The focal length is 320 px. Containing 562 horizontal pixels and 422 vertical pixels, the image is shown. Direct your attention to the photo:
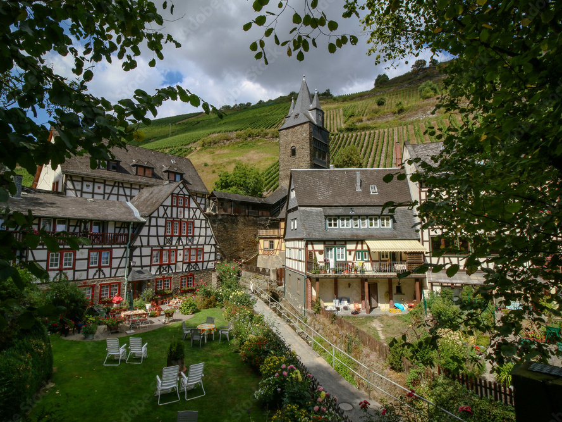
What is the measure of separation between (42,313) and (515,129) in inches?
167

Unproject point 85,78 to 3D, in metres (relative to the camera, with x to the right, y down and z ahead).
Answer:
(-1.79, -1.20, 2.92)

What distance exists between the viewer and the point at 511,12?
11.9 ft

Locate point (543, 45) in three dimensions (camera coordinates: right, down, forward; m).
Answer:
(2.19, -1.38, 2.67)

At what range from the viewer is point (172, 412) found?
26.3 ft

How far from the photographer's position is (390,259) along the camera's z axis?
69.4 feet

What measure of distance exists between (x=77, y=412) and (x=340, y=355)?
29.3 ft

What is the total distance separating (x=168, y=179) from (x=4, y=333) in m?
26.6

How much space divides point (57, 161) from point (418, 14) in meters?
7.07

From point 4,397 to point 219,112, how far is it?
7.22 meters

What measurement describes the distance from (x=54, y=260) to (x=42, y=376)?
10677mm

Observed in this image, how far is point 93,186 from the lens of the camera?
83.3 ft

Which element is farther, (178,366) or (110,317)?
(110,317)

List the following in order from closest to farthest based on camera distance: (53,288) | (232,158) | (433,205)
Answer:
(433,205), (53,288), (232,158)

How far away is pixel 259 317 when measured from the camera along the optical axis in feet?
45.5

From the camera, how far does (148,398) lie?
863 cm

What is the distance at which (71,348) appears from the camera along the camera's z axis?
12.3 metres

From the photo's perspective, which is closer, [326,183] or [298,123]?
[326,183]

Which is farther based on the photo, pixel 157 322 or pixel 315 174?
pixel 315 174

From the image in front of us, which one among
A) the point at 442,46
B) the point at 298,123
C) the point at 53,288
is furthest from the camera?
the point at 298,123

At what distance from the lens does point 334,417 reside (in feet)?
21.4

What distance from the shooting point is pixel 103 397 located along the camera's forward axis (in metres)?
8.60

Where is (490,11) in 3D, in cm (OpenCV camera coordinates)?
(192, -183, 294)
